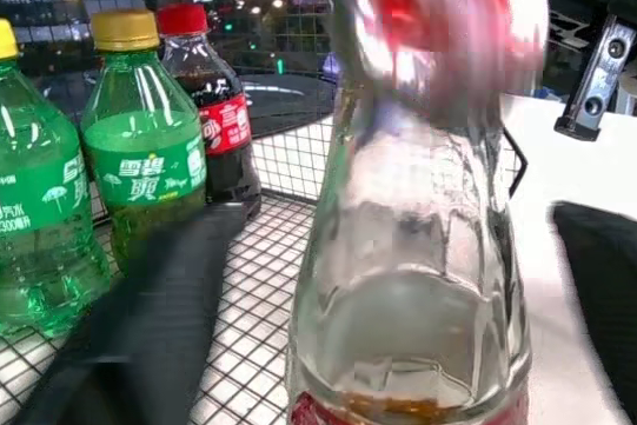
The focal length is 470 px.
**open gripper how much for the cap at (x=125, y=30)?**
1.9 cm

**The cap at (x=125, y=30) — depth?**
22.5 cm

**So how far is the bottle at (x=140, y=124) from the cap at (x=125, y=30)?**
4.6 cm

